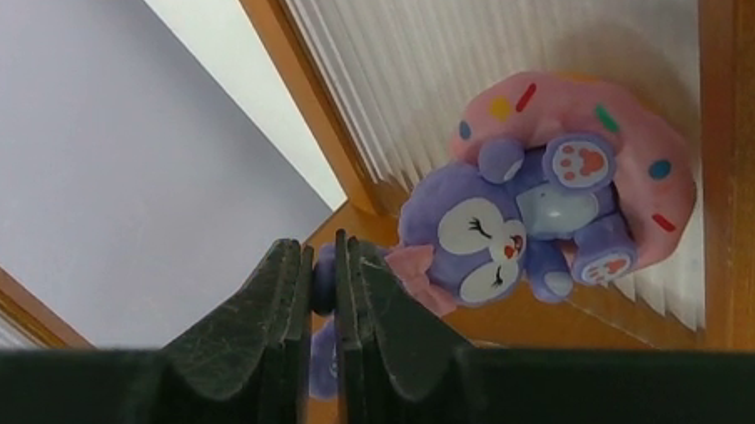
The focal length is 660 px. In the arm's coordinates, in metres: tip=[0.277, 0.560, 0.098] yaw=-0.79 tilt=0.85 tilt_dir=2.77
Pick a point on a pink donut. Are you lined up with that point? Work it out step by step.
Pink donut: at (535, 106)
Going straight down, the gripper lands at: (531, 14)
Error right in the picture ≈ 0.017 m
Error up in the picture ≈ -0.003 m
Picture right, in the arm's axes = (cos(yaw), sin(yaw)) = (cos(-0.79), sin(-0.79)) = (0.704, -0.710)
Picture up, in the arm's axes = (-sin(yaw), cos(yaw)) = (0.710, 0.704)
Move = error right * picture right + error up * picture up = 0.017 * (0.704, -0.710) + (-0.003) * (0.710, 0.704) = (0.010, -0.014) m
Goal = tip + move = (0.277, 0.560) + (0.010, -0.014) = (0.287, 0.546) m
Length of the move = sqrt(0.010^2 + (-0.014)^2) = 0.017 m
Lined up (within 0.02 m)? 0.017 < 0.02, so yes
